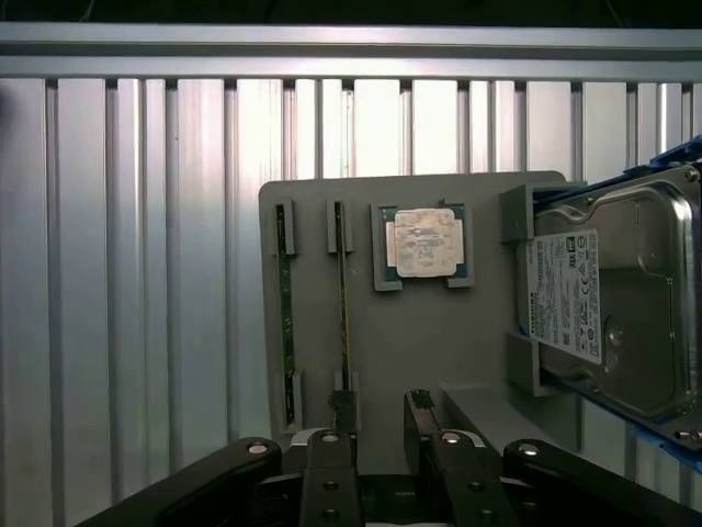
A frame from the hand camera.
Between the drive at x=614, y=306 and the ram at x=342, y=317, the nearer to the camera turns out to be the drive.
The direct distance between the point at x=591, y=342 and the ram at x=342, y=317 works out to 6 inches.
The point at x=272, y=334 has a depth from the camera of 11 inches.
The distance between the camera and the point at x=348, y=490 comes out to 3 inches.
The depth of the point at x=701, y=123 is 12 inches.
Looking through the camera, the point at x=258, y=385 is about 11 inches away.
